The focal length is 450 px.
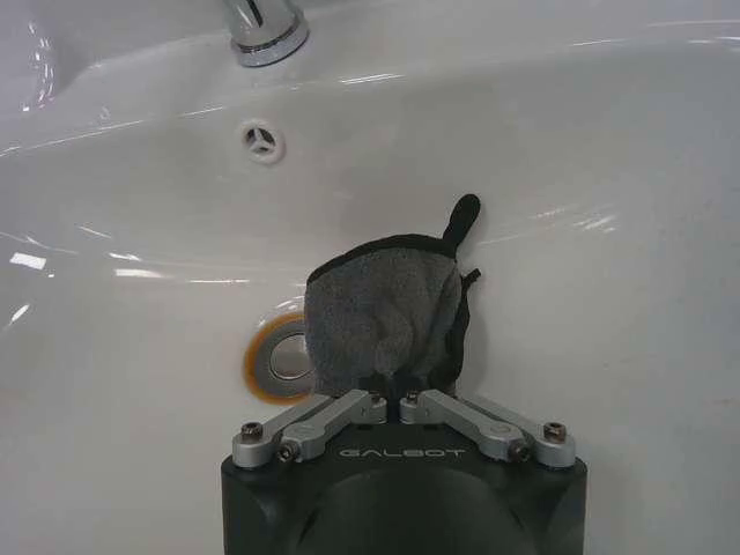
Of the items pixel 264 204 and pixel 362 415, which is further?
pixel 264 204

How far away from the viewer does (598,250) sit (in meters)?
0.23

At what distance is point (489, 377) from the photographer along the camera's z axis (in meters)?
0.24

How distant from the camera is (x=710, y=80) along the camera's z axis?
0.18 meters

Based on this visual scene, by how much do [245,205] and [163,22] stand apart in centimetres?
14.8

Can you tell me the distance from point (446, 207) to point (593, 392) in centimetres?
12.7

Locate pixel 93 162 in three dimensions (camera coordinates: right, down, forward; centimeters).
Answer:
(-18.4, -8.0, 30.4)

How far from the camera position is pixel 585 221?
23.6 cm

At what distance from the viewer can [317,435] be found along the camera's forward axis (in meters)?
0.12

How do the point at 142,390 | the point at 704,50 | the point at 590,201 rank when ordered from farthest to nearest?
the point at 142,390 → the point at 590,201 → the point at 704,50

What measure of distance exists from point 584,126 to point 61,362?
351 mm

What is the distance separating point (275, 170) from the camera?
0.908 feet

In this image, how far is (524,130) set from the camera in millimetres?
227

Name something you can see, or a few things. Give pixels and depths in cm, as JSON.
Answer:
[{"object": "drain", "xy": [278, 359], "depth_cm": 29.6}]

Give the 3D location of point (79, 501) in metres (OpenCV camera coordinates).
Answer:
(-0.167, 0.129, 0.262)

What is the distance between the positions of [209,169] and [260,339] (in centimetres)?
11.6

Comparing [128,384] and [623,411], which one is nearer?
[623,411]

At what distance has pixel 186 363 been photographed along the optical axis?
30.7cm
